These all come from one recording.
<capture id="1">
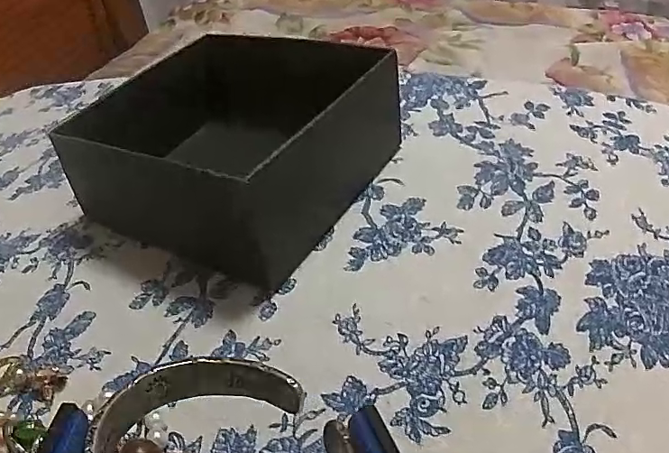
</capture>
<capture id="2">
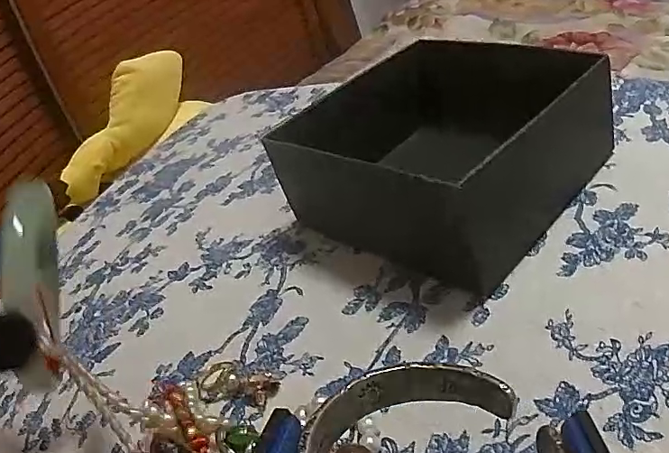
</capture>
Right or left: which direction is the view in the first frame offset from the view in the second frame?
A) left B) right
B) right
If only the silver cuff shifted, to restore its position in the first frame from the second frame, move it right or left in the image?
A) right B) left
B) left
